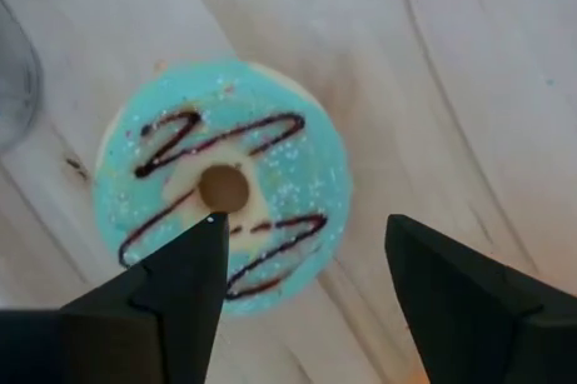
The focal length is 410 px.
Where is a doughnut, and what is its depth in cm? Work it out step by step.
Location: (222, 144)
Opposite edges: (109, 127), (342, 234)
Apparent size = sqrt((342 - 109)^2 + (234 - 127)^2) = 256 px
Physical size: about 8.2 cm
Distance = focal length * physical size / apparent size = 410 * 8.2 / 256 = 13.1 cm
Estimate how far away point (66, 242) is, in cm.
16.3
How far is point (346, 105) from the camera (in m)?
0.15
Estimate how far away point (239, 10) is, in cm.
14.9
